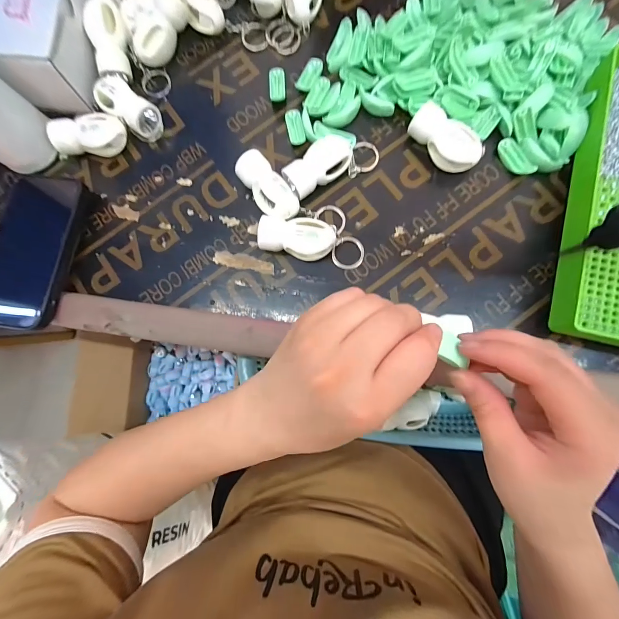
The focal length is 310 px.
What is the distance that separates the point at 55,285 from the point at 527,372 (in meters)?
0.37

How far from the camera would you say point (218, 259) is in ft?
0.98

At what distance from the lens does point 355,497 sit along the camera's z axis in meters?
0.30

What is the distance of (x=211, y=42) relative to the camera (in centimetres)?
32.9

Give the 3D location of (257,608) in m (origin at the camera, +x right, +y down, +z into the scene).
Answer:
(-0.034, 0.196, 0.204)

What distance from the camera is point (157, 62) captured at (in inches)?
12.67

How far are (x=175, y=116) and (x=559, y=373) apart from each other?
38.6cm

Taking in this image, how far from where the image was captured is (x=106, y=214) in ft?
1.02

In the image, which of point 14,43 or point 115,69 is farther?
point 115,69

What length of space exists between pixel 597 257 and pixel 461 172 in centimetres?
13.3

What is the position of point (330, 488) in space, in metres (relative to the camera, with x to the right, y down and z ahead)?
(0.021, 0.177, 0.308)

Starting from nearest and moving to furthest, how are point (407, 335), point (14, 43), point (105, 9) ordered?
point (407, 335)
point (14, 43)
point (105, 9)

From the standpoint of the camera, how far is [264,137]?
312 millimetres

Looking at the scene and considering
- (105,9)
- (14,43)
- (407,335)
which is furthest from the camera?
(105,9)

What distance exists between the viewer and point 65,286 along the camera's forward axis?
0.961 ft

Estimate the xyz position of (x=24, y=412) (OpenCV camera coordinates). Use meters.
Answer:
(-0.918, 0.332, 1.000)

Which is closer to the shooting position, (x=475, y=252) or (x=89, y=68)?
(x=475, y=252)

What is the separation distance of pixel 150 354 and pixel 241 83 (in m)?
0.80

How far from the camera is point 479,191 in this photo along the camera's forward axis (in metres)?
0.29

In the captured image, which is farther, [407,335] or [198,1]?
[198,1]

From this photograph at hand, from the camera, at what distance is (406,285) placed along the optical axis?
0.28 metres

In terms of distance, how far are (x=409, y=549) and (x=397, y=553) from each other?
0.50 inches

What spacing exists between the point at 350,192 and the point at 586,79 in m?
0.24
